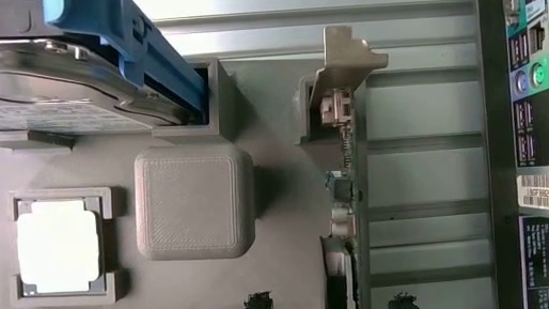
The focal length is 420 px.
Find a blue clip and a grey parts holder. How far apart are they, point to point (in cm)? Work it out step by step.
Blue clip: pixel (84, 0), depth: about 9.0 cm
Grey parts holder: pixel (195, 214), depth: about 10.4 cm
Gap in the image plane: about 5.1 cm
Depth gap = 10.4 - 9.0 = 1.4 cm
Total distance = sqrt(gap in the image plane^2 + depth gap^2) = sqrt(5.1^2 + 1.4^2) = 5.3 cm
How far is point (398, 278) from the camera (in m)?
0.254
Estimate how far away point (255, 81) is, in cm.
24.5
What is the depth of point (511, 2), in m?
0.220
